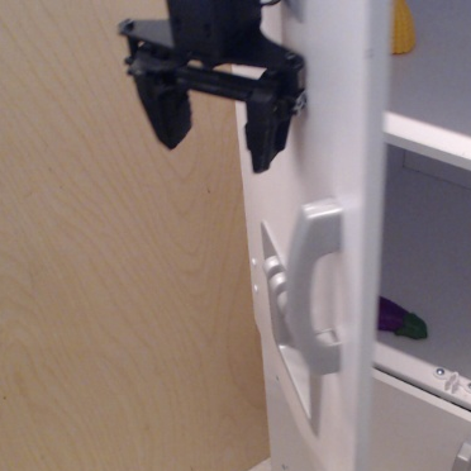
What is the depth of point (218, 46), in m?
0.374
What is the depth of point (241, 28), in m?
0.387
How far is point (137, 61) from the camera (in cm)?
40.4
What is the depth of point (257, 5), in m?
0.396
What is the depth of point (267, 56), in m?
0.379
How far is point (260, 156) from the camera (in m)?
0.411
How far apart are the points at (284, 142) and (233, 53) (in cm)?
6.2
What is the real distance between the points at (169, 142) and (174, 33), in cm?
7.0
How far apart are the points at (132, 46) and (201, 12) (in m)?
0.061
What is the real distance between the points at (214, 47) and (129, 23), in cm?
6.0
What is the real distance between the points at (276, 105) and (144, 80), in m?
0.073
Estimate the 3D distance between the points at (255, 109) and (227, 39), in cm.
3.6
